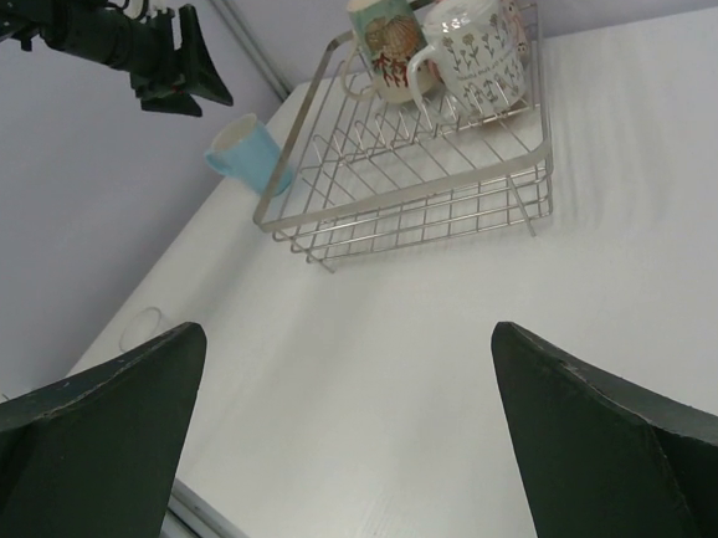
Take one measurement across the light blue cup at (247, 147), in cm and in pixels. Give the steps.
Physical size ≈ 9.1 cm
Edge pixels: (232, 177), (260, 123)
Size in the image = √((260 − 232)² + (177 − 123)²) = 61 px
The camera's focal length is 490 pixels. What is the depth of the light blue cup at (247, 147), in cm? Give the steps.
Depth = focal length × physical size / size in the image = 490 × 9.1 / 61 = 73.1 cm
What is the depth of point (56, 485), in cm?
7.6
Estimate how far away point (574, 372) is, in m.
0.10
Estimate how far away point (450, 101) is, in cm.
57.7
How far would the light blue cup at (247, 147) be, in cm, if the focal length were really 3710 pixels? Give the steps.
Depth = focal length × physical size / size in the image = 3710 × 9.1 / 61 = 553.5 cm
